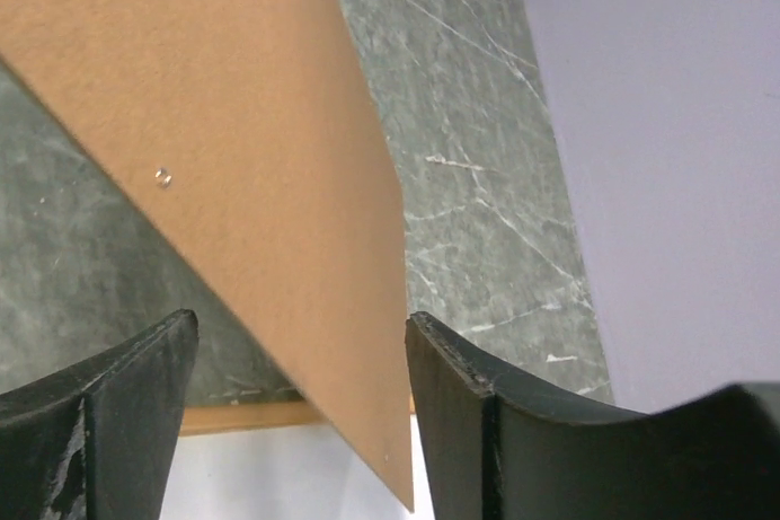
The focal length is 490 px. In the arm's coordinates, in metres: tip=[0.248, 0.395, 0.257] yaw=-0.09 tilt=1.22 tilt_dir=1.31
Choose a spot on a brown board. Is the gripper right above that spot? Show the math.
Brown board: pixel (206, 87)
Going straight down, the gripper lands at: (283, 332)
Gap right in the image ≈ -0.038 m
Gap up in the image ≈ 0.063 m
Image right, in the arm's axes = (cos(yaw), sin(yaw)) = (cos(-0.09), sin(-0.09)) = (0.996, -0.090)
Image up, in the arm's axes = (-sin(yaw), cos(yaw)) = (0.090, 0.996)
Move = gap right × image right + gap up × image up = -0.038 × (0.996, -0.090) + 0.063 × (0.090, 0.996) = (-0.032, 0.066) m
Target = tip + move = (0.248, 0.395) + (-0.032, 0.066) = (0.216, 0.461) m
Length of the move = √((-0.032)² + 0.066²) = 0.073 m
Lined up (within 0.02 m)? 0.073 ≥ 0.02, so no
